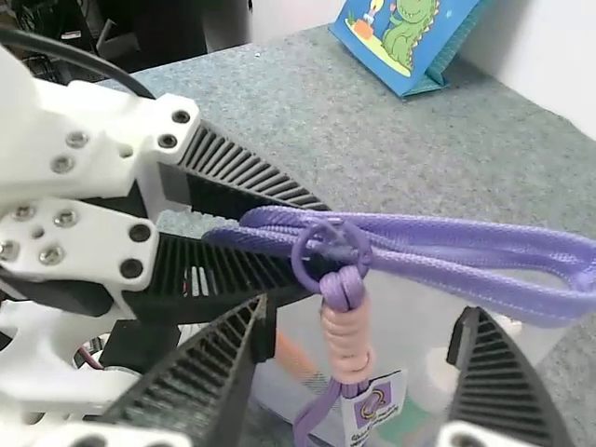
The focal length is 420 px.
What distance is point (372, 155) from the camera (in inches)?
18.63

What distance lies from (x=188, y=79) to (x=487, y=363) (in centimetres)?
57.9

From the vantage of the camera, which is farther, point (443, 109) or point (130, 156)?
point (443, 109)

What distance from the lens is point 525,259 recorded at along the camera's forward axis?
14.2 centimetres

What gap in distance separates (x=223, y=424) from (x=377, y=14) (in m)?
0.596

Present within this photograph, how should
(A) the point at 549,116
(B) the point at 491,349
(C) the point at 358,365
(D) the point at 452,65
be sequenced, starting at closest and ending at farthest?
(B) the point at 491,349 < (C) the point at 358,365 < (A) the point at 549,116 < (D) the point at 452,65

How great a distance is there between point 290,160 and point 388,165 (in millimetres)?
109

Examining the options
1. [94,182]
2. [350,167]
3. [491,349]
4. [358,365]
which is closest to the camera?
[491,349]

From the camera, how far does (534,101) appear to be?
53.9 centimetres

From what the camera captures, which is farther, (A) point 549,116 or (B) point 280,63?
(B) point 280,63

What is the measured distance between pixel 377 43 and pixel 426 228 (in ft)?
1.634

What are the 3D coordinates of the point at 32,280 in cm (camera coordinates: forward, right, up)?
(12.0, -7.8, -1.6)

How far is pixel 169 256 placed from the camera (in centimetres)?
13.1

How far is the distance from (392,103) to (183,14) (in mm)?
986

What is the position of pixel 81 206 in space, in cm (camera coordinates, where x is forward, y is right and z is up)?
(12.3, -6.6, 0.5)

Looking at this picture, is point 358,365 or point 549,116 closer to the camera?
point 358,365

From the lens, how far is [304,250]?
0.135 metres

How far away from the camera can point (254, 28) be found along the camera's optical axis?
1.196 m

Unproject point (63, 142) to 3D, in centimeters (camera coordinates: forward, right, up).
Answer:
(12.6, -7.3, 2.4)

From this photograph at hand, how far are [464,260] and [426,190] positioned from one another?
306 millimetres

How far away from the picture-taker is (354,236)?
13.2 cm

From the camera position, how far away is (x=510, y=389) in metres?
0.089

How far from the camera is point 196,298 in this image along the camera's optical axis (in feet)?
0.419
